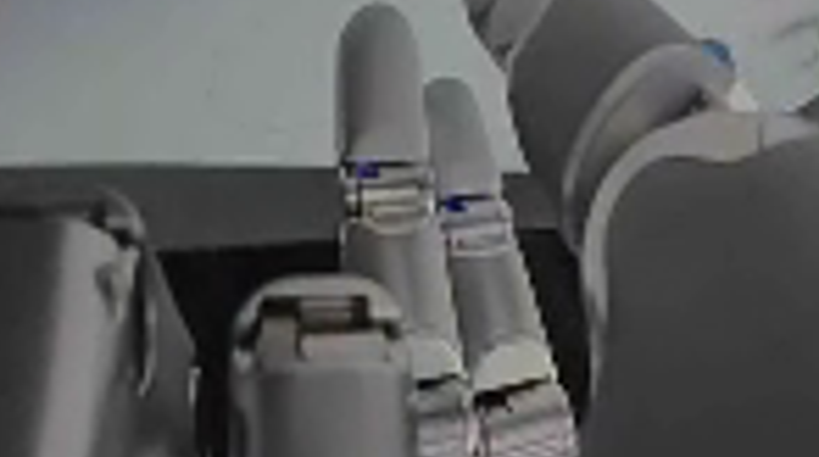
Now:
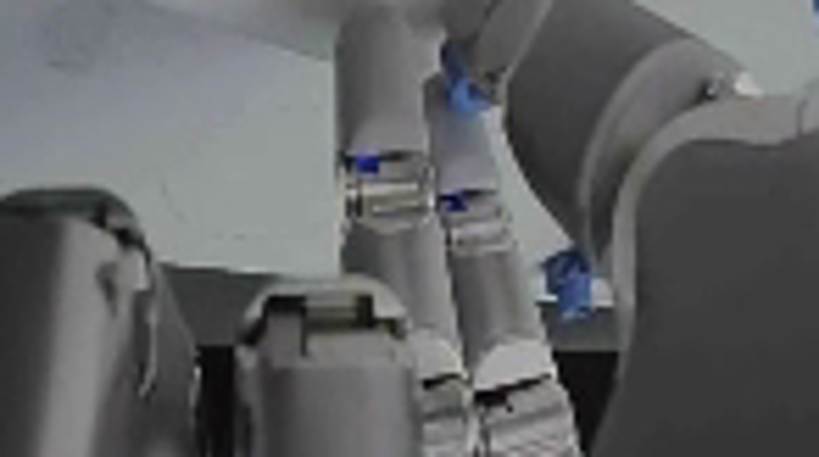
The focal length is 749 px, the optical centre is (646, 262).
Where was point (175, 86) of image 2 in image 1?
out of view
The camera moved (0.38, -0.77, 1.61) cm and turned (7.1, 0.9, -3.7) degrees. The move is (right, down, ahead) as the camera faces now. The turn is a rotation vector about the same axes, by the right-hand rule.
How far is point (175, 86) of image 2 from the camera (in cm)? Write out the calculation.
Match in image 1: out of view, so can't triangulate
Estimated depth ≈ 14.7 cm
